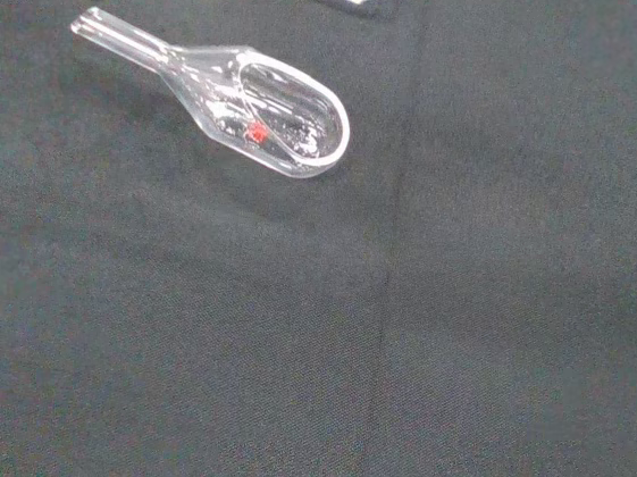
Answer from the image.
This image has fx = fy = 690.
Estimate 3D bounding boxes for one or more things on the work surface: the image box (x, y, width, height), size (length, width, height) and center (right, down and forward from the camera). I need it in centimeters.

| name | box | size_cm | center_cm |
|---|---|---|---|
| clear plastic scoop | [70, 8, 280, 170] | [10.4, 2.9, 2.8] | [-3.8, -5.5, 25.0] |

